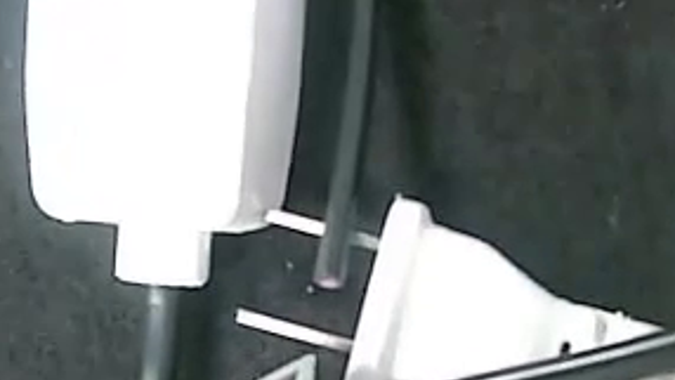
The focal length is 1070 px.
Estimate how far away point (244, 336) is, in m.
0.142
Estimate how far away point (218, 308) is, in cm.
14.3
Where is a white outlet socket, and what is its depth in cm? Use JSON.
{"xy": [159, 17], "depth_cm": 12.6}
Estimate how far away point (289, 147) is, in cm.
13.9
